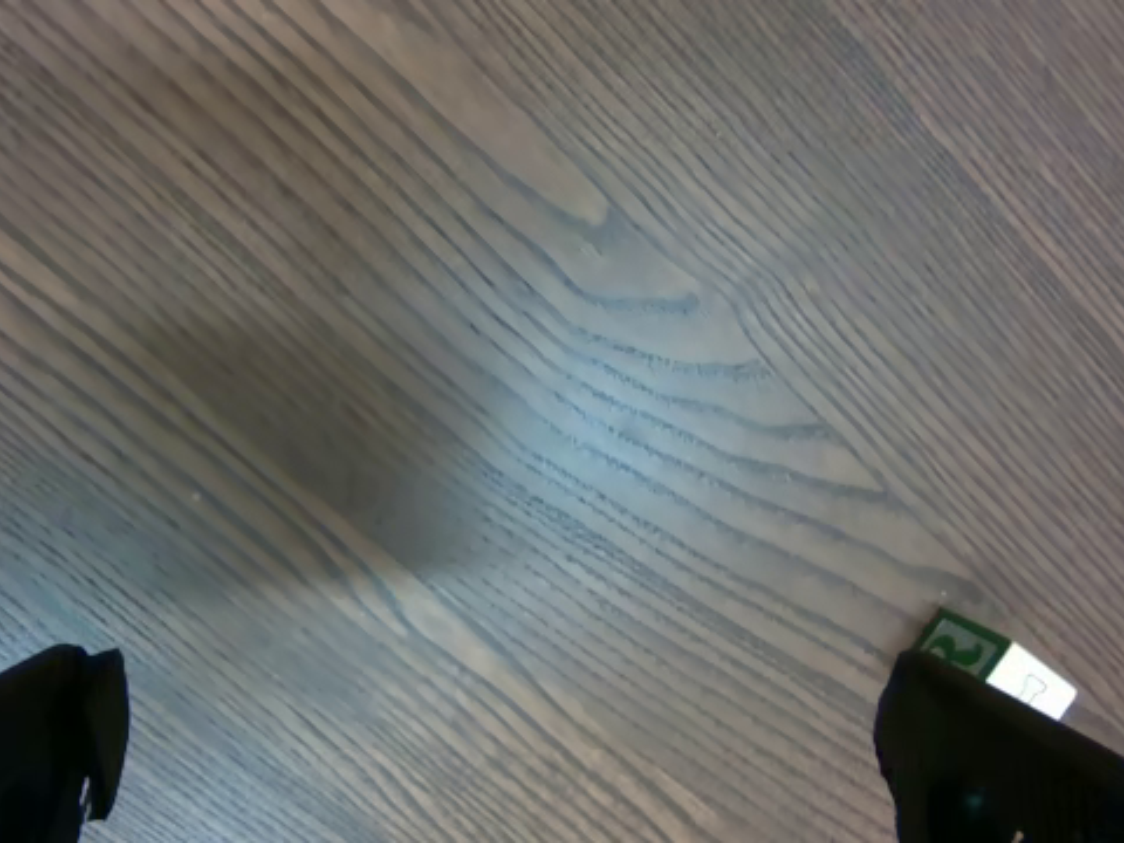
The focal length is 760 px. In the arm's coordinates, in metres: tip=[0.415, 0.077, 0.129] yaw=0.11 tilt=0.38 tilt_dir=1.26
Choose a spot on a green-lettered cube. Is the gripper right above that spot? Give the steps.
Green-lettered cube: pixel (1001, 661)
Going straight down, the gripper lands at: (397, 487)
Error right in the image ≈ 0.185 m
Error up in the image ≈ -0.054 m
Image right, in the arm's axes = (cos(yaw), sin(yaw)) = (cos(0.11), sin(0.11)) = (0.994, 0.110)
Image up, in the arm's axes = (-sin(yaw), cos(yaw)) = (-0.110, 0.994)
Move = error right × image right + error up × image up = 0.185 × (0.994, 0.110) + (-0.054) × (-0.110, 0.994) = (0.190, -0.033) m
Goal = tip + move = (0.415, 0.077) + (0.190, -0.033) = (0.605, 0.044) m
Distance to move = √(0.190² + (-0.033)²) = 0.193 m
Lined up (within 0.02 m)? 0.193 ≥ 0.02, so no
